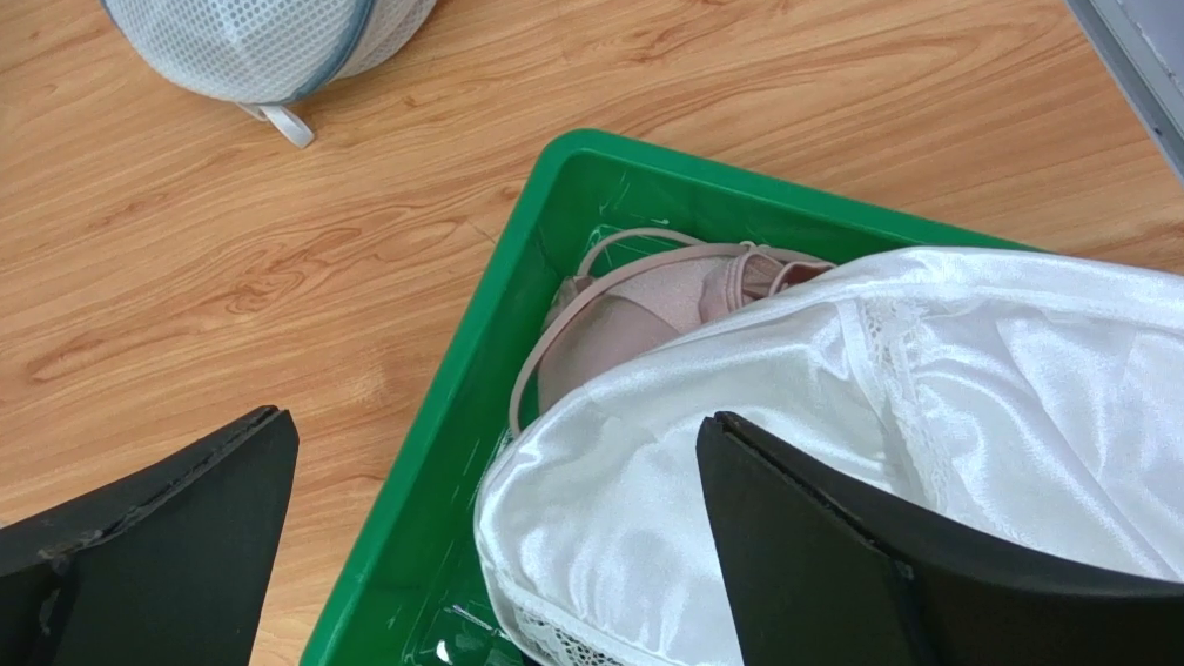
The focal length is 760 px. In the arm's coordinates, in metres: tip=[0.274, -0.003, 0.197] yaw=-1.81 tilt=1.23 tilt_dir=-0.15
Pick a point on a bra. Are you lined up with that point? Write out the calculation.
Bra: at (634, 325)
Spot straight below the gripper: (579, 500)
Gap right in the picture: about 0.022 m
Gap up in the picture: about 0.061 m
Picture right, in the arm's axes = (cos(yaw), sin(yaw)) = (cos(-1.81), sin(-1.81)) = (-0.237, -0.972)
Picture up, in the arm's axes = (-sin(yaw), cos(yaw)) = (0.972, -0.237)
Move = gap right * picture right + gap up * picture up = 0.022 * (-0.237, -0.972) + 0.061 * (0.972, -0.237) = (0.054, -0.036) m
Target = tip + move = (0.274, -0.003) + (0.054, -0.036) = (0.328, -0.039) m
Distance to move = sqrt(0.054^2 + (-0.036)^2) = 0.065 m
Lined up (within 0.02 m)? 0.065 >= 0.02, so no
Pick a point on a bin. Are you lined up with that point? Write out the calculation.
Bin: at (461, 360)
Spot straight below the gripper: (579, 500)
Gap right in the picture: about -0.045 m
Gap up in the picture: about 0.056 m
Picture right, in the arm's axes = (cos(yaw), sin(yaw)) = (cos(-1.81), sin(-1.81)) = (-0.237, -0.972)
Picture up, in the arm's axes = (-sin(yaw), cos(yaw)) = (0.972, -0.237)
Move = gap right * picture right + gap up * picture up = -0.045 * (-0.237, -0.972) + 0.056 * (0.972, -0.237) = (0.065, 0.030) m
Target = tip + move = (0.274, -0.003) + (0.065, 0.030) = (0.339, 0.027) m
Distance to move = sqrt(0.065^2 + 0.030^2) = 0.072 m
Lined up (within 0.02 m)? 0.072 >= 0.02, so no
